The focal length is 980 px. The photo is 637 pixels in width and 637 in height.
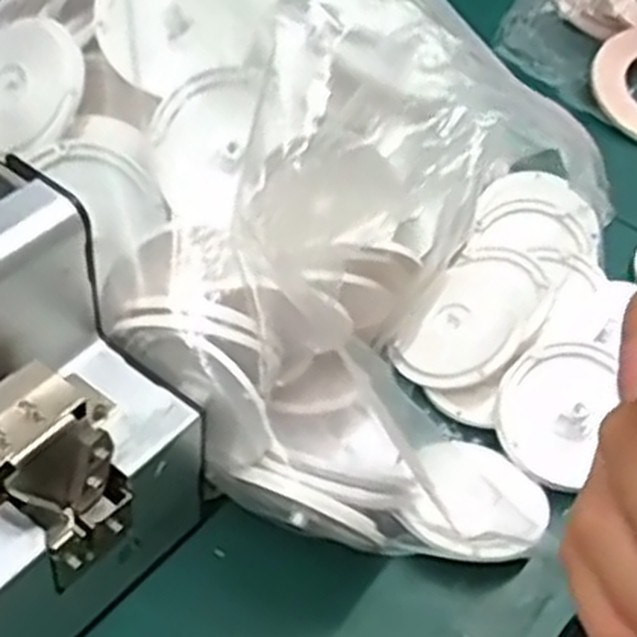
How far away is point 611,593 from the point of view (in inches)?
9.24

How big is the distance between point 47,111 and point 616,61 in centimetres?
41.0

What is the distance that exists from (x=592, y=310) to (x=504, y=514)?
12.0 cm

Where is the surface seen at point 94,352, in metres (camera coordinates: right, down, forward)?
(-0.087, 0.014, 0.379)

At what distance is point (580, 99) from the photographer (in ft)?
2.136

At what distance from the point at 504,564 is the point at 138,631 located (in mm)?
153

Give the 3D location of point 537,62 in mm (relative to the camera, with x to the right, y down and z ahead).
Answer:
(145, -168, 673)

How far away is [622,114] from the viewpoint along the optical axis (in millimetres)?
640

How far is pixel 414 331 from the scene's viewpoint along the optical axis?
0.487 m

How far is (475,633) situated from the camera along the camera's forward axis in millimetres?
398

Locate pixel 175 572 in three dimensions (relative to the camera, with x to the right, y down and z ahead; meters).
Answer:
(-0.059, 0.106, 0.399)

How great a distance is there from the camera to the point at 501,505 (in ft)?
1.454

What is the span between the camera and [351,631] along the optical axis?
39.5 centimetres

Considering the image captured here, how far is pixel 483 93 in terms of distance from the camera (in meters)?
0.495

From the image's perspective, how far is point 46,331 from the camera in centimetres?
38.6
